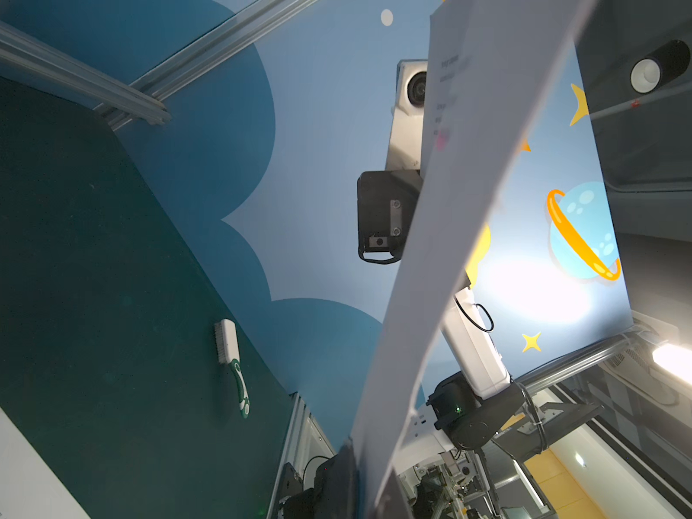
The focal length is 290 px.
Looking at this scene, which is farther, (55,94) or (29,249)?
(55,94)

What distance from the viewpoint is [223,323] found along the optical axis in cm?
58.3

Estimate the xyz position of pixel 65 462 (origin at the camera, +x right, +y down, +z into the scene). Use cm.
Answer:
(-27.2, 18.5, 28.4)

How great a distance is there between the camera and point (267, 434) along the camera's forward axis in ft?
1.944

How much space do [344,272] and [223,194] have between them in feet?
1.045

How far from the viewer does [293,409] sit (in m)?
0.729

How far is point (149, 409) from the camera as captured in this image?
1.270 feet

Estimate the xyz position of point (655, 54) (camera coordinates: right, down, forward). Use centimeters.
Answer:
(152.1, -93.9, 141.3)

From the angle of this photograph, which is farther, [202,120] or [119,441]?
[202,120]

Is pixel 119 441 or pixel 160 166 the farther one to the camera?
pixel 160 166

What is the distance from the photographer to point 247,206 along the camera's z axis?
682 mm

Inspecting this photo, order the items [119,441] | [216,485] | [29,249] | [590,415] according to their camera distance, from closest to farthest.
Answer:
[119,441], [29,249], [216,485], [590,415]

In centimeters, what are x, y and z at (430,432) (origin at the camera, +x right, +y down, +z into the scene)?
(13.7, 26.1, 44.0)

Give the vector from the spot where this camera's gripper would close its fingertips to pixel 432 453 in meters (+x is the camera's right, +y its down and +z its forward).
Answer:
(0.133, 0.233, 0.345)

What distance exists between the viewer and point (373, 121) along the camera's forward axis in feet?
2.133

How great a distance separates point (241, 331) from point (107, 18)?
0.542 metres

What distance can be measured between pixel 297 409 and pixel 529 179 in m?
0.784

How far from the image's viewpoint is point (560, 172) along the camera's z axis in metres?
0.677

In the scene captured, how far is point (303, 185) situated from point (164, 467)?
52.4 cm

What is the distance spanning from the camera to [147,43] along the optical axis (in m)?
0.543

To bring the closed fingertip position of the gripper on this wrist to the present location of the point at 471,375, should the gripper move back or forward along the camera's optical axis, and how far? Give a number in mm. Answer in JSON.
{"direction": "forward", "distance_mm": 310}

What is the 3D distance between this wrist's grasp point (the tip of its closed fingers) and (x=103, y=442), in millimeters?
379

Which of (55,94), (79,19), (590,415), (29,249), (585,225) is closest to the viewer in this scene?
(29,249)

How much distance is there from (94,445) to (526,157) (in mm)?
876

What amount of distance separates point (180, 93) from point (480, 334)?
70.3 cm

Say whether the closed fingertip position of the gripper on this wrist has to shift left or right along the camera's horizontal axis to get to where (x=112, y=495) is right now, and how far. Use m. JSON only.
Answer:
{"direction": "left", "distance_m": 0.251}

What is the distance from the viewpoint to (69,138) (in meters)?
0.498
